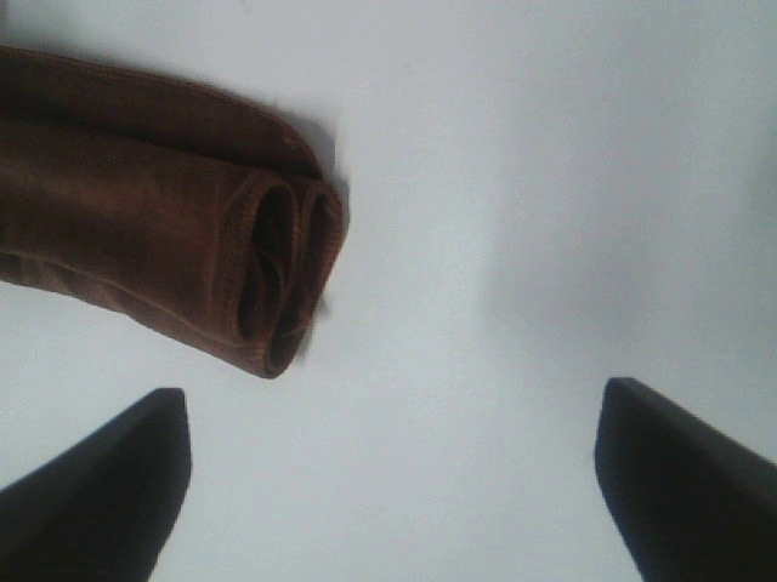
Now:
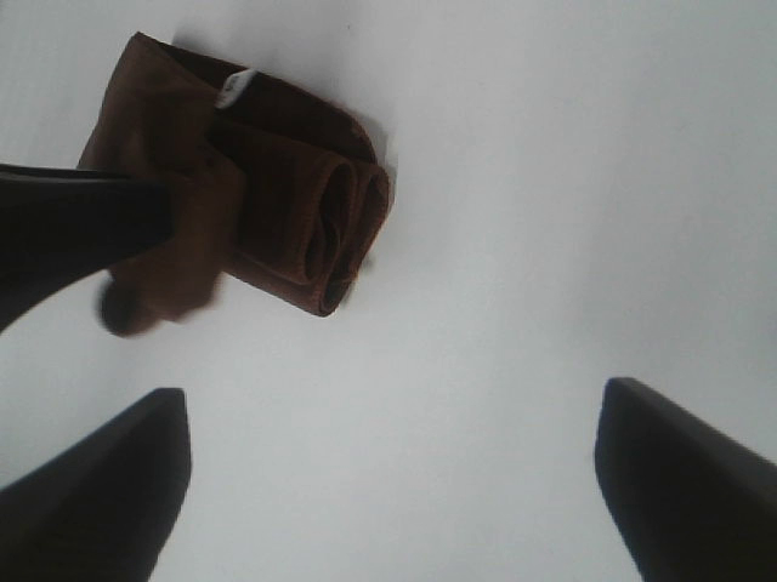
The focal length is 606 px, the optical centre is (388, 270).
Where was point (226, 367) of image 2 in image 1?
hidden
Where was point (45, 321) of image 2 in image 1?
out of view
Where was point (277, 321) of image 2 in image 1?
[224, 378]
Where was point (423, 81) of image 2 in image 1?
[371, 68]
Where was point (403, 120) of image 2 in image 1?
[351, 120]
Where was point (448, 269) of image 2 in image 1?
[422, 308]
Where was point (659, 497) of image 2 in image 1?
on the gripper
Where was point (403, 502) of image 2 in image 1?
out of view
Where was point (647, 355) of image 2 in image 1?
hidden
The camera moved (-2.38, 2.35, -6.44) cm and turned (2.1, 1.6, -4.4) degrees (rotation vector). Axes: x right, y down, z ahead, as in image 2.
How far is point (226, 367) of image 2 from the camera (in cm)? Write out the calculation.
Same point in image 1: hidden, so can't triangulate
Depth ≈ 34.7 cm
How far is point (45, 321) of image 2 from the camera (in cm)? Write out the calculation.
Same point in image 1: out of view, so can't triangulate
Depth ≈ 40.4 cm
